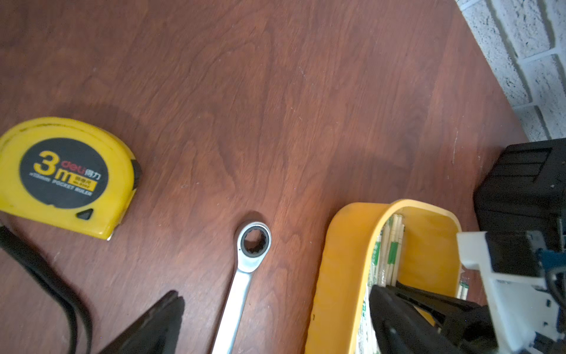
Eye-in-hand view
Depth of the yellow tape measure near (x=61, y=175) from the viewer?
About 102 mm
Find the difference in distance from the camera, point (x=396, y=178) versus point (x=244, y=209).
About 93 mm
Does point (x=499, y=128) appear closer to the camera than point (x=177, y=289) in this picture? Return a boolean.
False
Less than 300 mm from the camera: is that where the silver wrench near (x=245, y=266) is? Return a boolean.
True
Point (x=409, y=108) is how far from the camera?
About 272 mm
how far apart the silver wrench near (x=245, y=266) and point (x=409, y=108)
About 283 mm
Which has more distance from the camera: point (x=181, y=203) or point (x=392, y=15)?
Point (x=392, y=15)
